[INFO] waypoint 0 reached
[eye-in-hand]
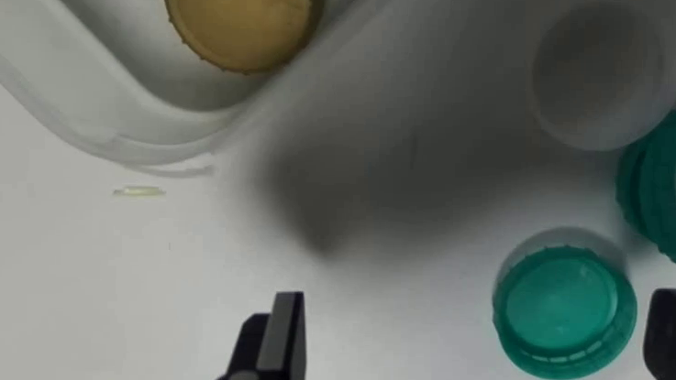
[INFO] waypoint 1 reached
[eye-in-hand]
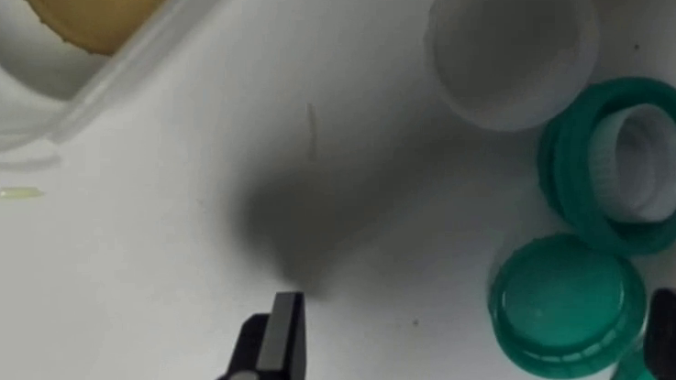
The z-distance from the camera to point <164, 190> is 168 millimeters.
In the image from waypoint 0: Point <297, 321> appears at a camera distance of 140 millimeters.
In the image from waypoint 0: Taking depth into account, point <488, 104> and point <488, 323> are 67 millimeters apart.
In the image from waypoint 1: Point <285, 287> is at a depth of 173 millimeters.
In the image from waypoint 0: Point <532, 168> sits 179 millimeters from the camera.
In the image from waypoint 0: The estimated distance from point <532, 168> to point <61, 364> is 158 millimeters.
